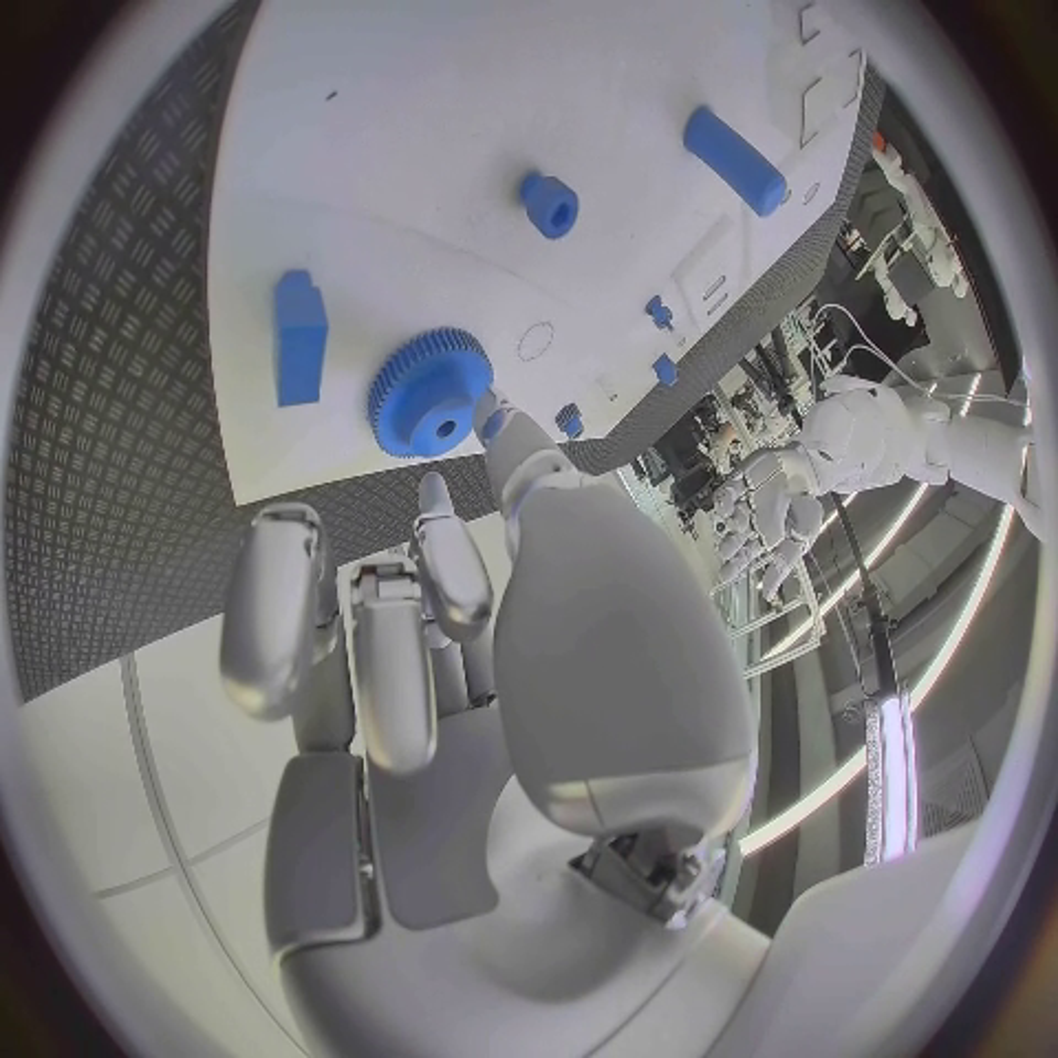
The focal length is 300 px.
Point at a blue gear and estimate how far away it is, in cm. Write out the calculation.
Pixel: (424, 397)
Opposite edges: (400, 455), (455, 328)
Apparent span = sqrt((455 - 400)^2 + (455 - 328)^2) = 138 px
Physical span: about 5.5 cm
Depth = focal length * physical span / apparent span = 300 * 5.5 / 138 = 12.0 cm
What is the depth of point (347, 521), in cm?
20.0
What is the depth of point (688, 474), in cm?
172.8
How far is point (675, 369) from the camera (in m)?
0.27
